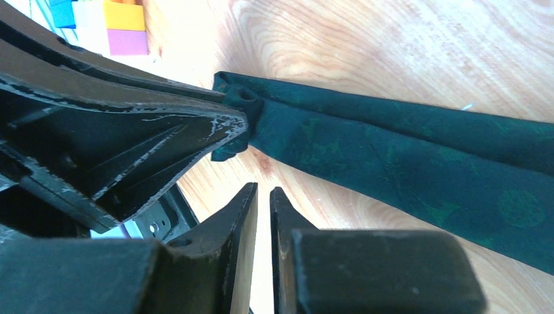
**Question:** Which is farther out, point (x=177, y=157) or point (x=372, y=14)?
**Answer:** Point (x=177, y=157)

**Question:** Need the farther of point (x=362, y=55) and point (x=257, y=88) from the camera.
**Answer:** Point (x=257, y=88)

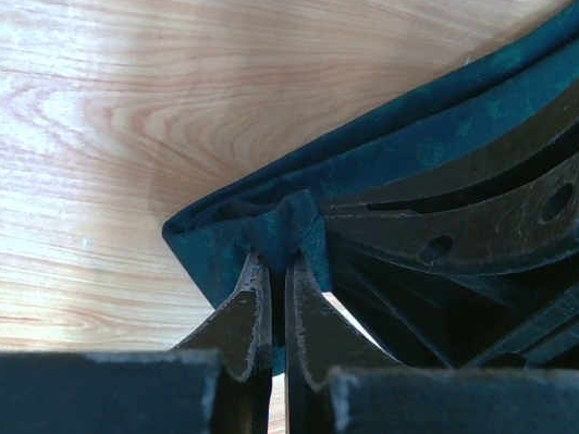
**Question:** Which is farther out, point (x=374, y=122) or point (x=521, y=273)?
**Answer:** Point (x=374, y=122)

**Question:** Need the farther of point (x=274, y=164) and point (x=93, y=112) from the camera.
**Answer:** Point (x=274, y=164)

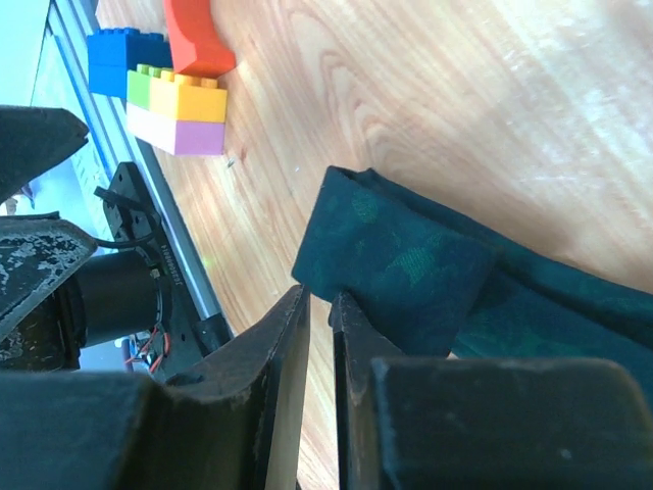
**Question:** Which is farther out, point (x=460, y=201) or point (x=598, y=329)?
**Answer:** Point (x=460, y=201)

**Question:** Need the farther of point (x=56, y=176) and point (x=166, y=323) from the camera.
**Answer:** Point (x=56, y=176)

